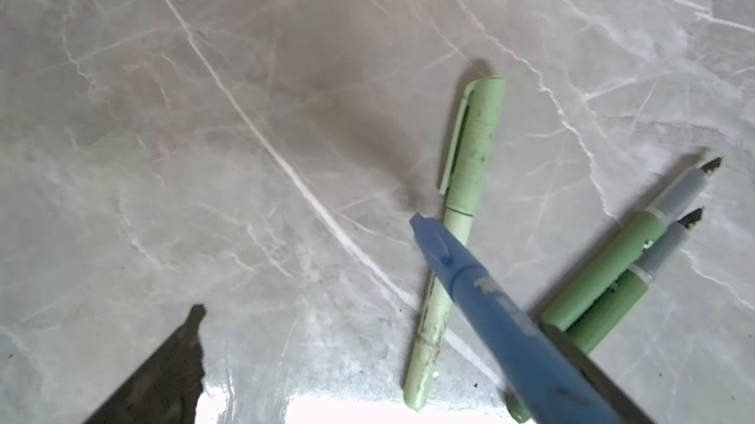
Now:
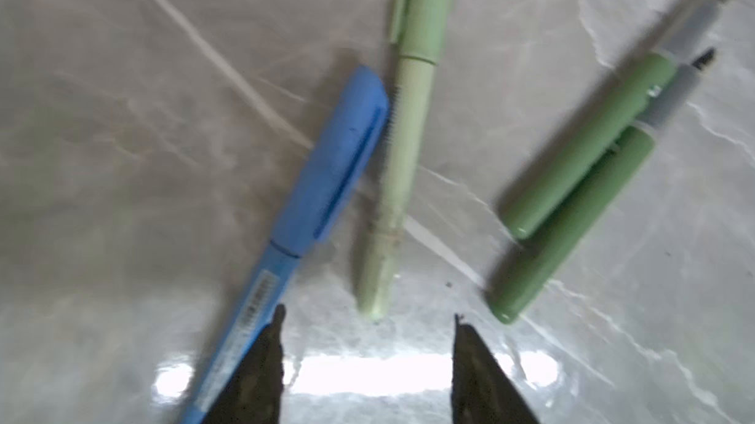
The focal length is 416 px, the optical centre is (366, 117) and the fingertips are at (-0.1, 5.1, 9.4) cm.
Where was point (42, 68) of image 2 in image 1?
[191, 201]
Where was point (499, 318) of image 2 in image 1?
[515, 417]
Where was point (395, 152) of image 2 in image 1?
[439, 282]
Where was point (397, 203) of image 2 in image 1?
[439, 321]
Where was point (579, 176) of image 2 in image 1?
[584, 308]
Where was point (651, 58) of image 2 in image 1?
[647, 216]
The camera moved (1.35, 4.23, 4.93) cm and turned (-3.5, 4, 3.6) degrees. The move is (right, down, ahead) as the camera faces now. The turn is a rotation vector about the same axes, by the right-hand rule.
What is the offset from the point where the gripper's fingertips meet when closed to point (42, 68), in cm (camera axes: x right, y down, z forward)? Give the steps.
Match in image 1: (191, 201)
Lens distortion: small
Without the rotation = (191, 201) rotated by (3.5, -4, -3.6) degrees = (163, 189)
Parallax in x = 163 - 42 = 121 px
Pixels from centre = 163 - 366 = -203 px
Depth = (focal length × move right - pixels from centre × move ahead) / parallax = (416 × 1.35 - (-203) × 4.93) / 121 = (561.6 - (-1000.79)) / 121 = 1562.39 / 121 = 12.9 cm
Right of the camera = (x - centre x) × depth / focal length = (42 - 366) × 12.9 / 416 = -10.0 cm
Down from the camera = (y - centre y) × depth / focal length = (68 - 117) × 12.9 / 416 = -1.5 cm
Offset = (right, down, depth) - fingertips = (-10.0, -1.5, 12.9) - (-0.1, 5.1, 9.4) = (-9.9, -6.6, 3.5) cm
If I closed now, would that point be between the fingertips? no
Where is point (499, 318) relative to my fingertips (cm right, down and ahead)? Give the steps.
Match in image 1: (515, 417)
Lens distortion: small, but non-square pixels can throw off triangulation
Depth by eye ≈ 14.3 cm
Right of the camera ≈ 4.6 cm
Down from the camera ≈ 6.5 cm
Offset = (right, down, depth) - fingertips = (4.6, 6.5, 14.3) - (-0.1, 5.1, 9.4) = (4.7, 1.4, 4.9) cm
If I closed now, would that point be between the fingertips? no
